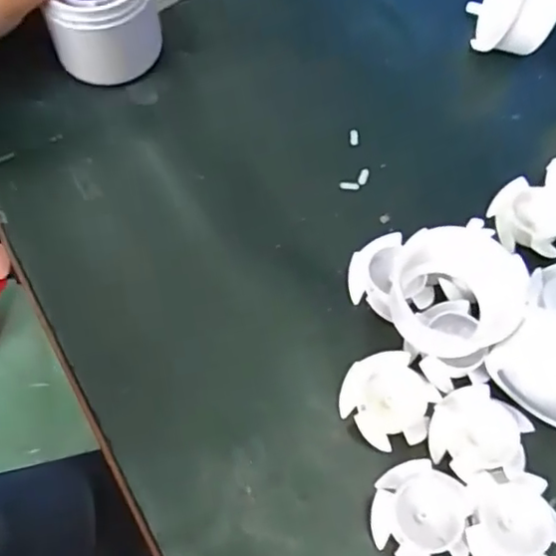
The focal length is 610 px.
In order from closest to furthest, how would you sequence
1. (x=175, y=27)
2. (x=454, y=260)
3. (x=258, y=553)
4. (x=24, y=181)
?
(x=258, y=553), (x=454, y=260), (x=24, y=181), (x=175, y=27)

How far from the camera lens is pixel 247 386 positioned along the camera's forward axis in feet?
0.905

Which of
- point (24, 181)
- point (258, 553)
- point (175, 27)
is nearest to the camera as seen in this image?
point (258, 553)

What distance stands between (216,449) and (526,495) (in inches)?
5.07

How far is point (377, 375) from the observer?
270 mm

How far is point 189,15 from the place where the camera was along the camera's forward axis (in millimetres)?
357

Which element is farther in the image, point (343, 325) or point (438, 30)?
point (438, 30)

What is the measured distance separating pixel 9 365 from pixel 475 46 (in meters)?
0.880

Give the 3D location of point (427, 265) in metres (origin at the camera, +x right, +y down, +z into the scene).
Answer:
(0.069, -0.005, 0.286)

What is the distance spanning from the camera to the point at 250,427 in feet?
0.883

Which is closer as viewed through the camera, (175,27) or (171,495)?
(171,495)

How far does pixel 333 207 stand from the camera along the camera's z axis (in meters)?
0.318

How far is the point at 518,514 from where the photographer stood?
25.1 cm

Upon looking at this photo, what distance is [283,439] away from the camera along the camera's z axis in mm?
267

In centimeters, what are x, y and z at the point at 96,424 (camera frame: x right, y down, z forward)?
(-8.0, 6.5, 26.4)

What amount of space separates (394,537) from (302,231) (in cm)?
14.7

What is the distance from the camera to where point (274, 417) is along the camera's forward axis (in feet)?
0.889

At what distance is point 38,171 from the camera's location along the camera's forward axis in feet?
1.044

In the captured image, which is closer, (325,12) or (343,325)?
(343,325)

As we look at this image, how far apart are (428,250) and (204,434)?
0.424 feet

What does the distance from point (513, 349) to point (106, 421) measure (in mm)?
177

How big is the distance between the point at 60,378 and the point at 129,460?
79.6 cm

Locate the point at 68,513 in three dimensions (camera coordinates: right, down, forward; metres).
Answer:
(-0.157, 0.177, 0.448)
